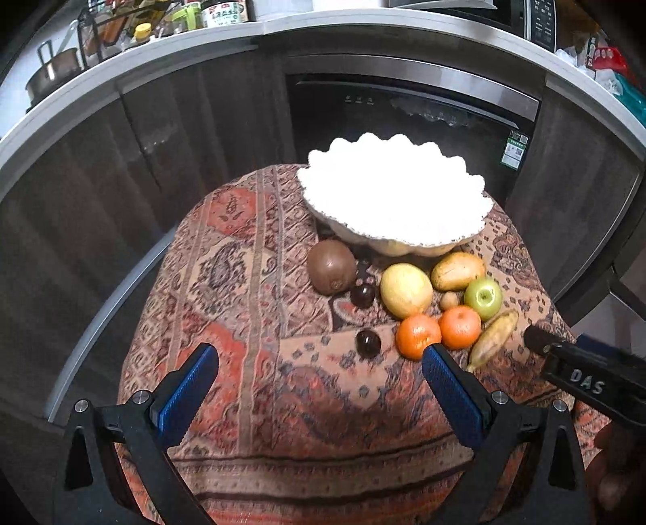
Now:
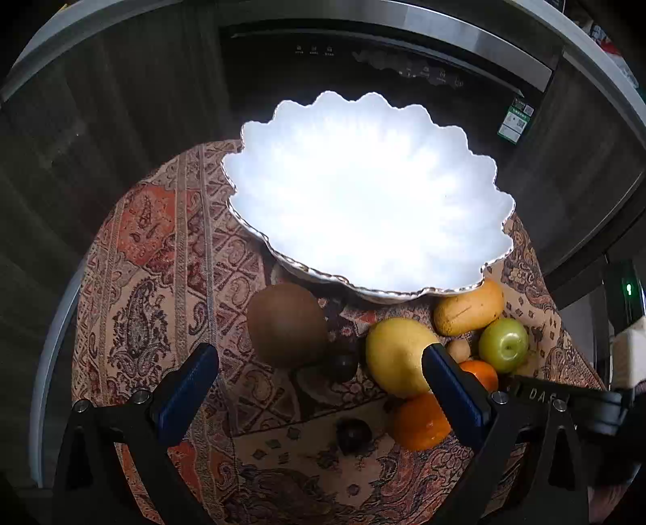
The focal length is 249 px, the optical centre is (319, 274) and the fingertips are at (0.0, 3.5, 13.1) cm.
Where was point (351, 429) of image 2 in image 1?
[367, 335]
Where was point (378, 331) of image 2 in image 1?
[389, 272]
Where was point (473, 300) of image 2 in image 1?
[458, 263]
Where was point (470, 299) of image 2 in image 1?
[455, 262]
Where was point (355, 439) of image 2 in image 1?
[369, 343]
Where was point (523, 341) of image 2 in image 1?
[496, 293]
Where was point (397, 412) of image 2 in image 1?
[399, 325]
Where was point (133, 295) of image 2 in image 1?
[221, 251]
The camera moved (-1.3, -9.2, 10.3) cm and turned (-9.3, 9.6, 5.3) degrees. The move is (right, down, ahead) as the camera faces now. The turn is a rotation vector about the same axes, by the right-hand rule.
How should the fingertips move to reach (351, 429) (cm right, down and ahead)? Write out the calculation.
Match in image 1: (367, 335)
Lens distortion: too large to triangulate
Depth: about 14.7 cm
Right of the camera: about 2.2 cm
Down from the camera: about 10.7 cm
From the fingertips = (right, down, depth) - fingertips = (2.2, 10.7, 14.7) - (0.0, 3.5, 13.1) = (2.2, 7.2, 1.6) cm
Between the fingers? no
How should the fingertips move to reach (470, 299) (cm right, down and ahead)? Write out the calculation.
Match in image 1: (455, 262)
Lens distortion: too large to triangulate
Depth: about 18.1 cm
Right of the camera: about 12.7 cm
Down from the camera: about 2.1 cm
From the fingertips = (right, down, depth) - fingertips = (12.7, 2.1, 18.1) - (0.0, 3.5, 13.1) = (12.7, -1.4, 5.0) cm
Between the fingers? no
